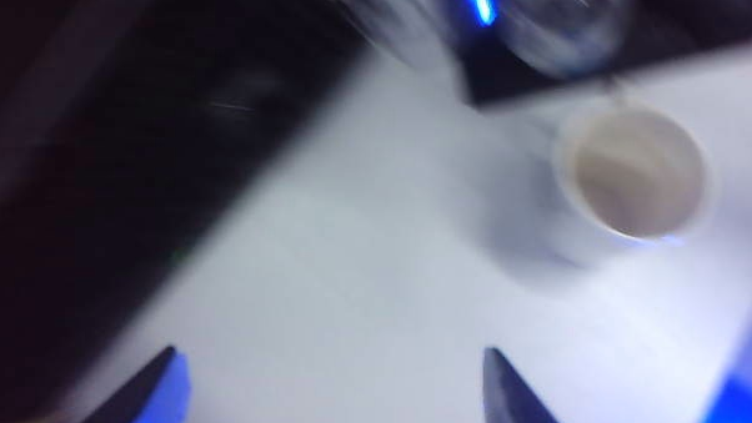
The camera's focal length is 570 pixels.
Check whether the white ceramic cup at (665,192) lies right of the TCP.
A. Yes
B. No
A
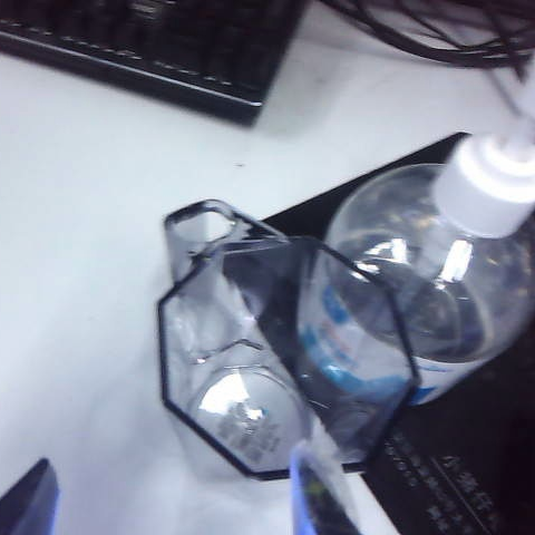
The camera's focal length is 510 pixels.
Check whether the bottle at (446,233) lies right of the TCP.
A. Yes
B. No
A
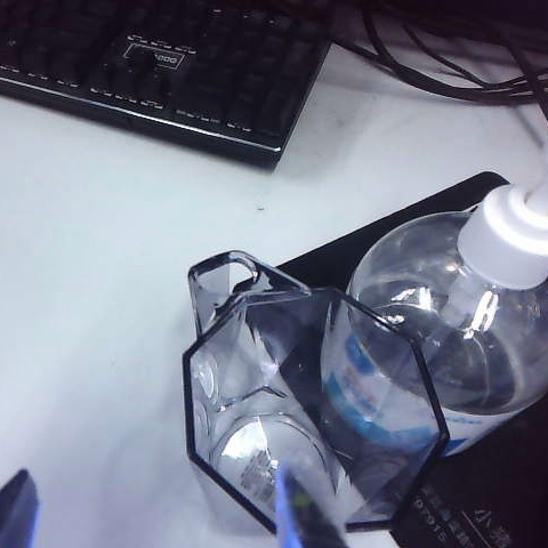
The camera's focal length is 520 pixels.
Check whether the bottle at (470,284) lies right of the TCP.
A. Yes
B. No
A
